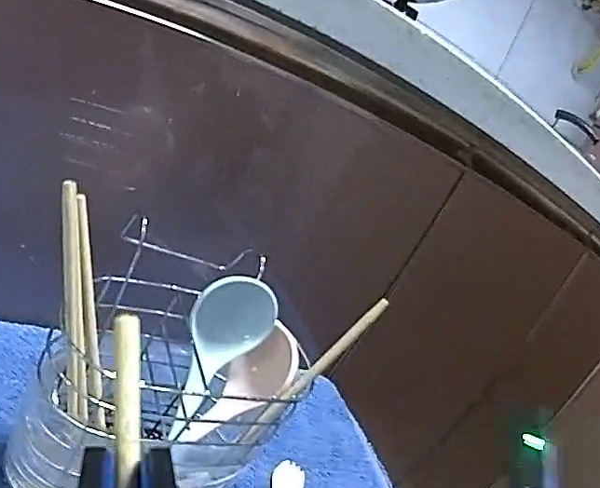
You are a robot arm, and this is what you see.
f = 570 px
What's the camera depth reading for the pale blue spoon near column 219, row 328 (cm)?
30.7 cm

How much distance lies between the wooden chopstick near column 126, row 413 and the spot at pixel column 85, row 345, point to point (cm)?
15.5 cm

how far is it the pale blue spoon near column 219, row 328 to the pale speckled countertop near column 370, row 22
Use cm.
23.9 cm

